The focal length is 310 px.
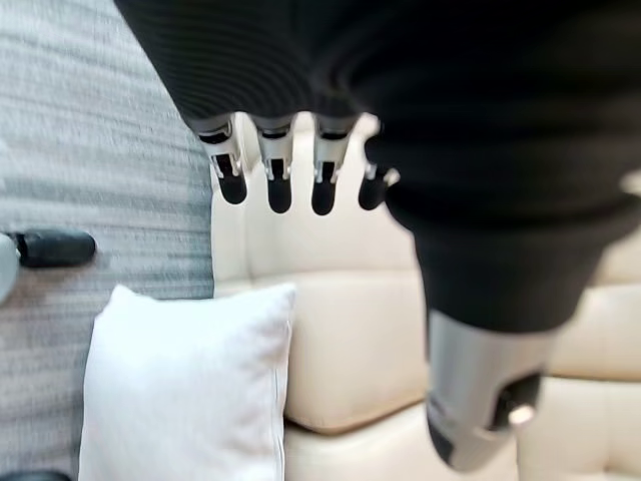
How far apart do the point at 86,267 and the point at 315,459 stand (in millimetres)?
470

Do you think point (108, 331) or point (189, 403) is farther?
point (108, 331)

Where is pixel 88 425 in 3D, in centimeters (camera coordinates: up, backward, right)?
(-23.4, -44.1, -33.4)

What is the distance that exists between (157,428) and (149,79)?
60.9 cm

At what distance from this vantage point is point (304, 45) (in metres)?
0.060

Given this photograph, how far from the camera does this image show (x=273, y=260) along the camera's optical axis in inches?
16.85

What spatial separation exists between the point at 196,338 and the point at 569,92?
0.390 metres

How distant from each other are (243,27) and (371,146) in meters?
0.033

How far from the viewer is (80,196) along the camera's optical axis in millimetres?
530

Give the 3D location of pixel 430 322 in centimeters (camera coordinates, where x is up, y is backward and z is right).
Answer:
(-1.4, -6.9, 2.3)

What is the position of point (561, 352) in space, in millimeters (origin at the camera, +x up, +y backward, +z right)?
(-199, -669, 497)

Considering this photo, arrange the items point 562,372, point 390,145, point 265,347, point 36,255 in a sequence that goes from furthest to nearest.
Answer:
point 562,372
point 36,255
point 265,347
point 390,145

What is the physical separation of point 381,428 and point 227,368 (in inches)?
8.00

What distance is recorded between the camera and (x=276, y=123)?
0.107 meters

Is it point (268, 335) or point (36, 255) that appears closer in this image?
point (268, 335)

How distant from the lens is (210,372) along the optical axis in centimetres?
34.4

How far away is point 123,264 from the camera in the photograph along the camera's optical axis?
0.556m

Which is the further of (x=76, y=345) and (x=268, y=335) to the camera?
(x=76, y=345)

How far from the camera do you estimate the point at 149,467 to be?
13.89 inches

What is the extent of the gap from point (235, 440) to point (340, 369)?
0.130m

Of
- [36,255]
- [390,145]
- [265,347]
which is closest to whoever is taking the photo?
[390,145]

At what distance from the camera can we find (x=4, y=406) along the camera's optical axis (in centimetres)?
44.1

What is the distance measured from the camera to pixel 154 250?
0.587 meters
